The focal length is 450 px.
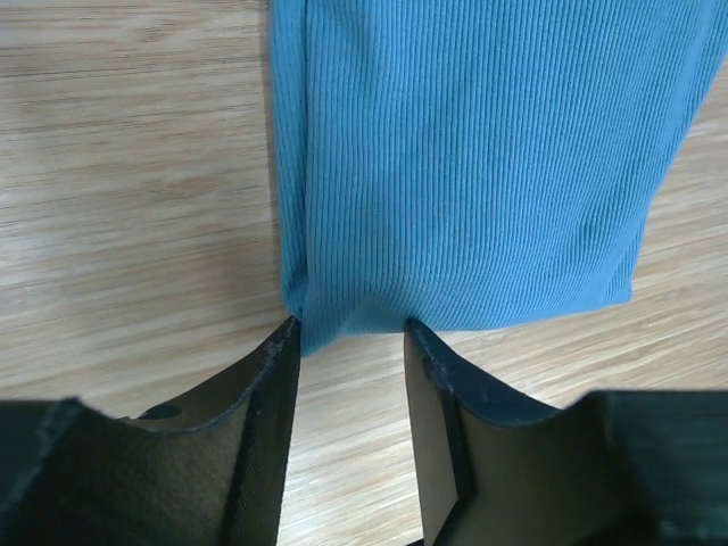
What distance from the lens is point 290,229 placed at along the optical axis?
0.138 metres

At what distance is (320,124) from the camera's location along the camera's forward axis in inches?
4.96

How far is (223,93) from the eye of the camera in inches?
4.85

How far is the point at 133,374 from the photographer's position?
0.138m

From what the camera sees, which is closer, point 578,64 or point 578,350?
point 578,64

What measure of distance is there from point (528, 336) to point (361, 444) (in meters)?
0.084

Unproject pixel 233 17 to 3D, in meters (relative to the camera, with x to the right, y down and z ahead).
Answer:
(-0.035, -0.069, 0.118)

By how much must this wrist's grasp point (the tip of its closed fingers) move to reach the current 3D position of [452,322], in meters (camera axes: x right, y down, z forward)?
(0.033, -0.002, 0.004)

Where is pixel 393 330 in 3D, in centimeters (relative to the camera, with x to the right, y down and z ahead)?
(1.0, 1.9, 15.5)

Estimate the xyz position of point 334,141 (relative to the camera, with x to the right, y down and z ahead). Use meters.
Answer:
(-0.009, -0.038, 0.128)

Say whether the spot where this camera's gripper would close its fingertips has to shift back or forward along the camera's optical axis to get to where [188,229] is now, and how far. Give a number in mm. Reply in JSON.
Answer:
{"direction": "back", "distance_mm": 18}

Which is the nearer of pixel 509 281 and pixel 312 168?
pixel 312 168

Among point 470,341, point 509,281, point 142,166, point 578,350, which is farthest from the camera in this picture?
point 578,350

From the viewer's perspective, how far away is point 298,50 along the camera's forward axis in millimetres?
122

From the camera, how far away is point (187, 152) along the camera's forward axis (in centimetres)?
12.5

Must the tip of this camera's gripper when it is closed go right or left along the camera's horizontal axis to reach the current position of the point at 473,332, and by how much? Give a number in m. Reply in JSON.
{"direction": "right", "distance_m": 0.047}

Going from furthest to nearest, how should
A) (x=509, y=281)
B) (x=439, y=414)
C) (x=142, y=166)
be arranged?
(x=509, y=281)
(x=142, y=166)
(x=439, y=414)

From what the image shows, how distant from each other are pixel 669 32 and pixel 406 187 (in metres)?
0.099

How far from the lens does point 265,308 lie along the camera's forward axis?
0.481 ft

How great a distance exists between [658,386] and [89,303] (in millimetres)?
265

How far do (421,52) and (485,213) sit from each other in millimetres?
51

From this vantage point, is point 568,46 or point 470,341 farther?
point 470,341

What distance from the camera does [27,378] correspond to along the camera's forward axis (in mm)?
128

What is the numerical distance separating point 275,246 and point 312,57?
2.20 inches

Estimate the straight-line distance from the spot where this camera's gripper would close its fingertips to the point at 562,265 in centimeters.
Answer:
7.6

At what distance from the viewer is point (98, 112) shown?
0.114 meters
